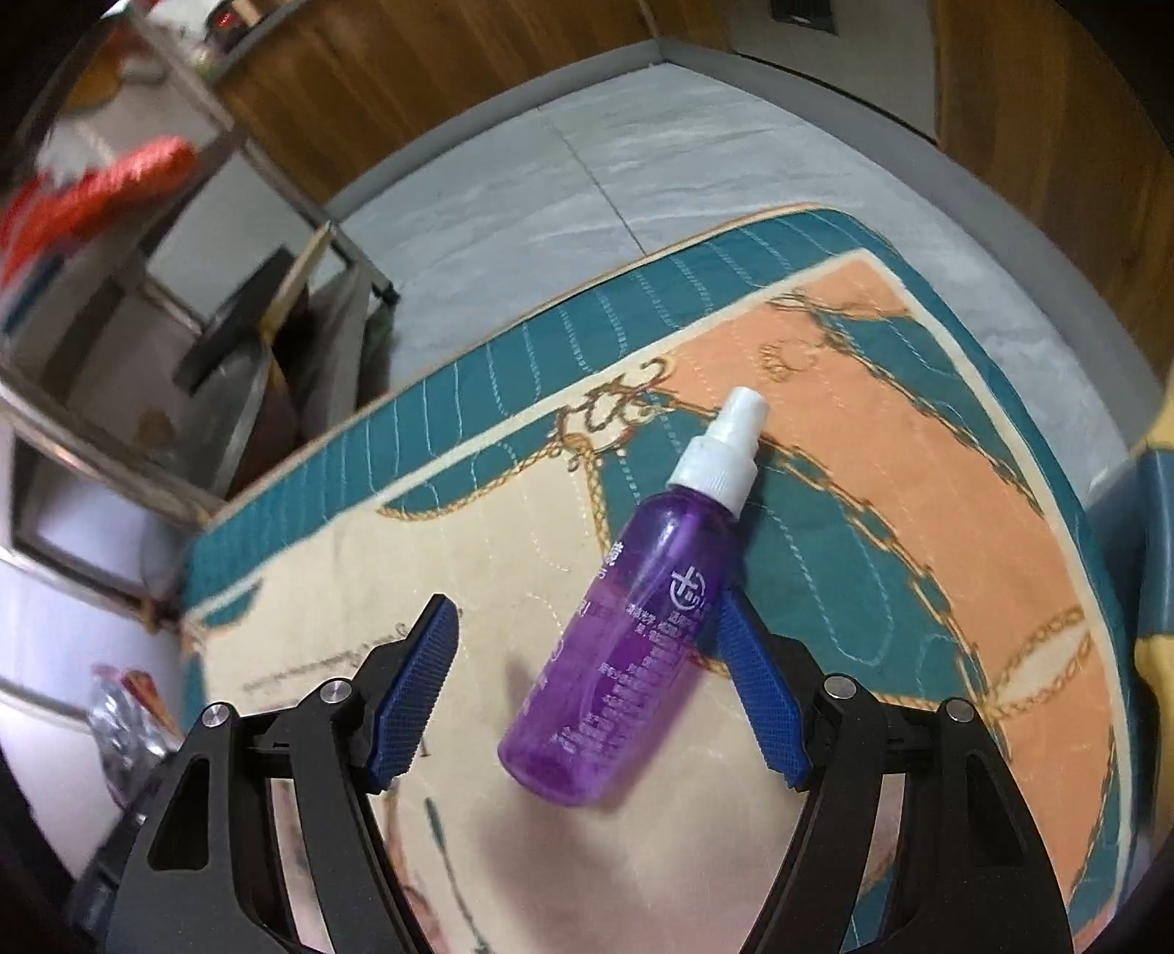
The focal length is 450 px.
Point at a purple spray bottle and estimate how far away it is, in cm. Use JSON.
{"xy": [625, 643], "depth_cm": 10.1}
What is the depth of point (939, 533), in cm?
10.5
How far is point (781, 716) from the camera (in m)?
0.070
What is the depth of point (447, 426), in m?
0.193
